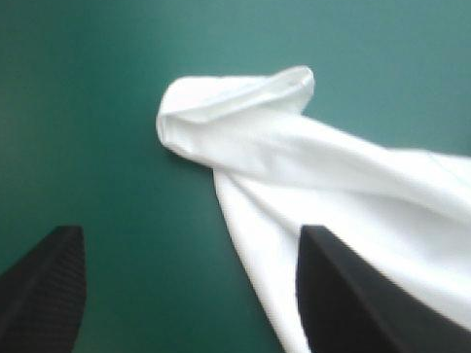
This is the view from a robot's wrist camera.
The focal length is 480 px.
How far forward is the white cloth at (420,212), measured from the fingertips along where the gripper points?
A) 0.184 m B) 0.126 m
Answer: B)
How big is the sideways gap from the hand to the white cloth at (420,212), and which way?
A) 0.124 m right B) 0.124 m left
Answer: A)
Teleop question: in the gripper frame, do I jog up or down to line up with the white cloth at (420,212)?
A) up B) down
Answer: B)
